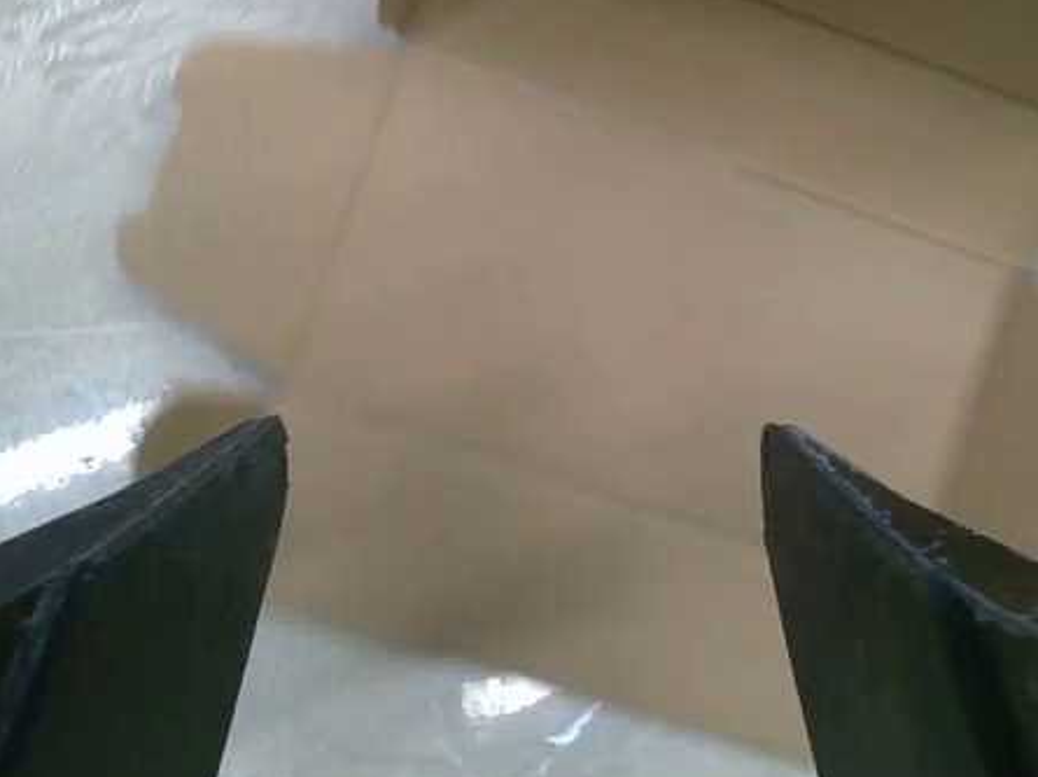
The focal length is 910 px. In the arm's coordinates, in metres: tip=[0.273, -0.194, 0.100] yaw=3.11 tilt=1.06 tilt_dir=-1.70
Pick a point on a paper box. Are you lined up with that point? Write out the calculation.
Paper box: pixel (791, 52)
Where the gripper would land if lowered straight down: (474, 460)
Gap right in the image ≈ 0.093 m
Gap up in the image ≈ 0.122 m
Image right, in the arm's axes = (cos(yaw), sin(yaw)) = (cos(3.11), sin(3.11)) = (-1.000, 0.032)
Image up, in the arm's axes = (-sin(yaw), cos(yaw)) = (-0.032, -1.000)
Move = gap right · image right + gap up · image up = 0.093 · (-1.000, 0.032) + 0.122 · (-0.032, -1.000) = (-0.097, -0.119) m
New position = tip + move = (0.273, -0.194) + (-0.097, -0.119) = (0.176, -0.313) m
Length of the move = √((-0.097)² + (-0.119)²) = 0.154 m
Lined up (within 0.02 m)? 0.154 ≥ 0.02, so no
